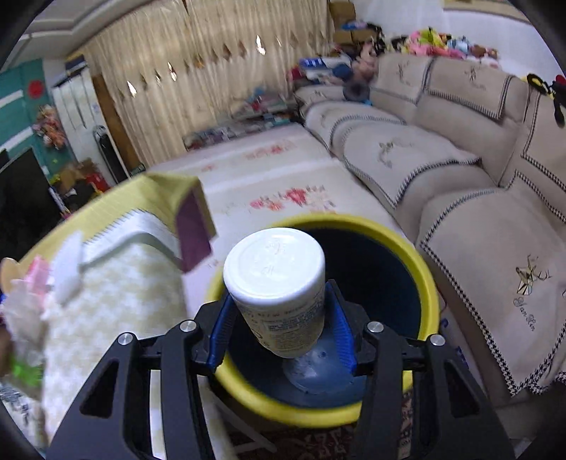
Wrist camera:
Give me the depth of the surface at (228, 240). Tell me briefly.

The z-distance from the camera to the surface at (228, 240) is 96 cm.

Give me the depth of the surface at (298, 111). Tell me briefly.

The z-distance from the camera to the surface at (298, 111) is 197 cm.

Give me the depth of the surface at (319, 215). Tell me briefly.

The z-distance from the camera to the surface at (319, 215) is 26 cm.

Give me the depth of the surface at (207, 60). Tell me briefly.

The z-distance from the camera to the surface at (207, 60) is 181 cm.

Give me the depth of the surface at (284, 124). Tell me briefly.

The z-distance from the camera to the surface at (284, 124) is 209 cm.

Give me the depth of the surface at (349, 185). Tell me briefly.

The z-distance from the camera to the surface at (349, 185) is 111 cm.

